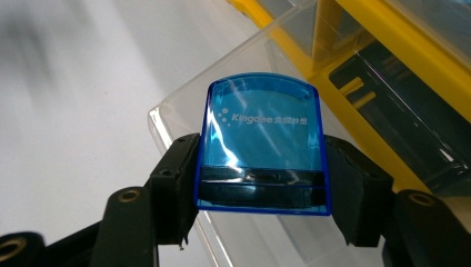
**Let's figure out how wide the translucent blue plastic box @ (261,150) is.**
Approximately 1.7 in.

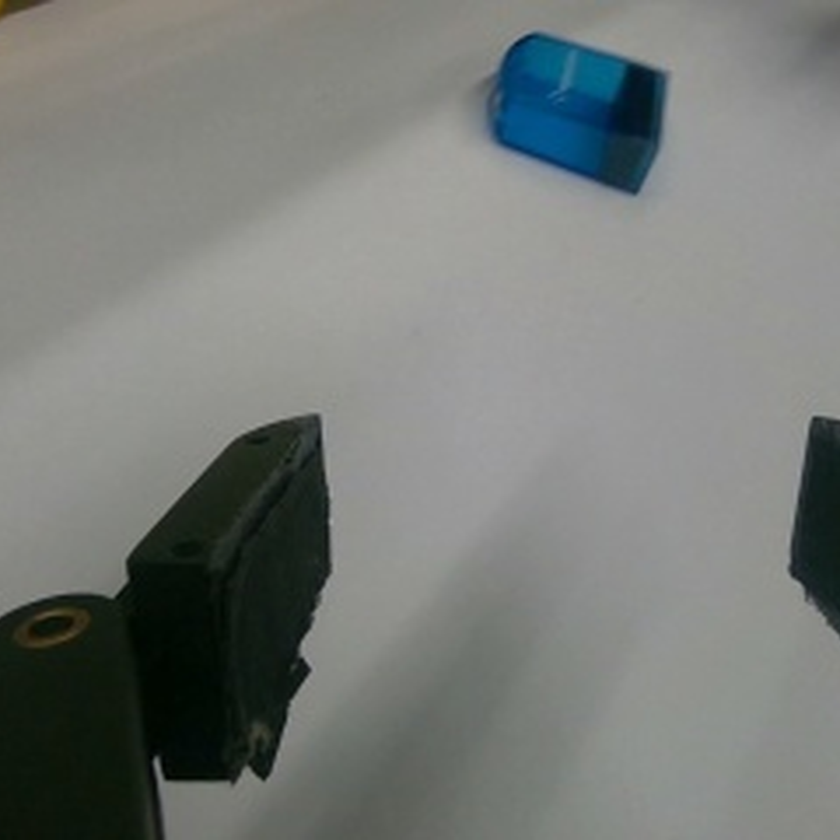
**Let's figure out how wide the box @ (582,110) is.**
Approximately 2.3 in.

